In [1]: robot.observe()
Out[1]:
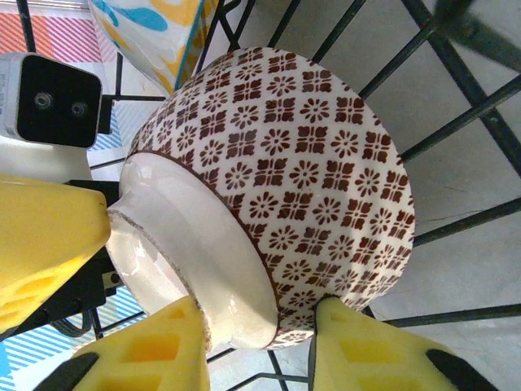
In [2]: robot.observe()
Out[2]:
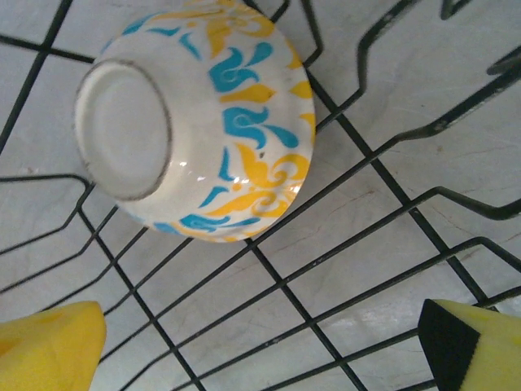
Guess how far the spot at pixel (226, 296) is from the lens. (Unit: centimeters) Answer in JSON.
{"value_cm": 22.2}

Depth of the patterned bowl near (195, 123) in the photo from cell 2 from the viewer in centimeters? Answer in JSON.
{"value_cm": 11.1}

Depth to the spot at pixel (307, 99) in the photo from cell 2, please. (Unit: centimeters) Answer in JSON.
{"value_cm": 13.8}

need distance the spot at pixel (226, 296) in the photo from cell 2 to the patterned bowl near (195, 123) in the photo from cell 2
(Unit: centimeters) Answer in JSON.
{"value_cm": 14.7}

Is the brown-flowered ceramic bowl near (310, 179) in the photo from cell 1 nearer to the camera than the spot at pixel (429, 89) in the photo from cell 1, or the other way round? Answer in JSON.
{"value": "brown-flowered ceramic bowl near (310, 179) in the photo from cell 1"}

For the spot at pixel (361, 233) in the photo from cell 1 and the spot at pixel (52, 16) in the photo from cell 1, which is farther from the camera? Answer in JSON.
{"value": "spot at pixel (52, 16) in the photo from cell 1"}

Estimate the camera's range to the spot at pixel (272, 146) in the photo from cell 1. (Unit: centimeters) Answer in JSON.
{"value_cm": 8.3}

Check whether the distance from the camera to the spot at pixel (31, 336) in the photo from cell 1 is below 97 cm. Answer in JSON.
{"value": true}

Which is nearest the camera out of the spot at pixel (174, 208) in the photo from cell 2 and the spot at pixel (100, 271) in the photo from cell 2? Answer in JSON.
{"value": "spot at pixel (174, 208) in the photo from cell 2"}

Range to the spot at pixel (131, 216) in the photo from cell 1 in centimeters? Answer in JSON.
{"value_cm": 9.0}

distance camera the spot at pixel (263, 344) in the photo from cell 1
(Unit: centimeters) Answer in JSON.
{"value_cm": 9.8}

